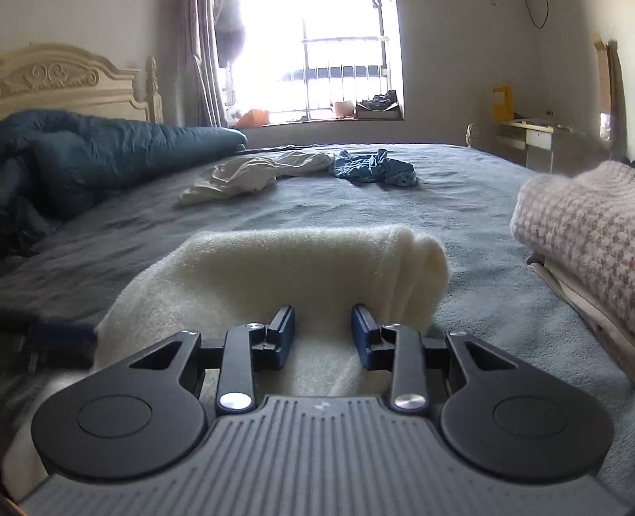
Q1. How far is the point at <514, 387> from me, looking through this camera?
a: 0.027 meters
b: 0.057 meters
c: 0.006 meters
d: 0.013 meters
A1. b

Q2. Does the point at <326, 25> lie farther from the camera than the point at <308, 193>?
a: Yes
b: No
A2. a

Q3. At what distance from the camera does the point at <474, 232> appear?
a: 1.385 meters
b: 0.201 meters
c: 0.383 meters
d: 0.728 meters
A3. c

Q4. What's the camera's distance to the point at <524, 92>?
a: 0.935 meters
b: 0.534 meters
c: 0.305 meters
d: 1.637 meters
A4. d

